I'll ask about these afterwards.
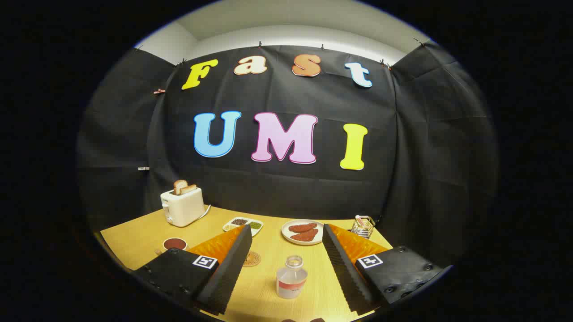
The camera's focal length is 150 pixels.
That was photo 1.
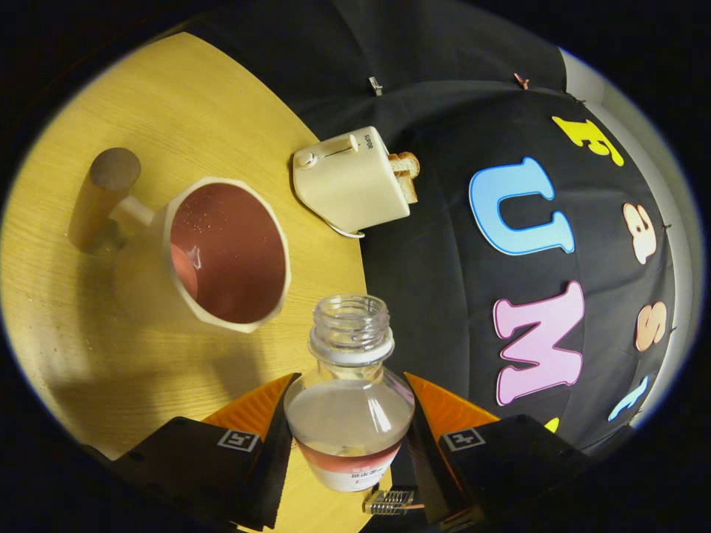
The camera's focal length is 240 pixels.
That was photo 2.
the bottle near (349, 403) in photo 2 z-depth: 86 millimeters
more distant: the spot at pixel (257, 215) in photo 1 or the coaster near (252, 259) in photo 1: The spot at pixel (257, 215) in photo 1
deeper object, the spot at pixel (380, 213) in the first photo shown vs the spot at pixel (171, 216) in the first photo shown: The spot at pixel (380, 213) in the first photo shown
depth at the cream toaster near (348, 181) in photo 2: 339 millimeters
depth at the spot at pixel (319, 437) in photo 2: 77 millimeters
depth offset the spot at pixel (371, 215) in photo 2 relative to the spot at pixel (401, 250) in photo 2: -187 millimeters
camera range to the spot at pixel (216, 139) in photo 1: 760 millimeters
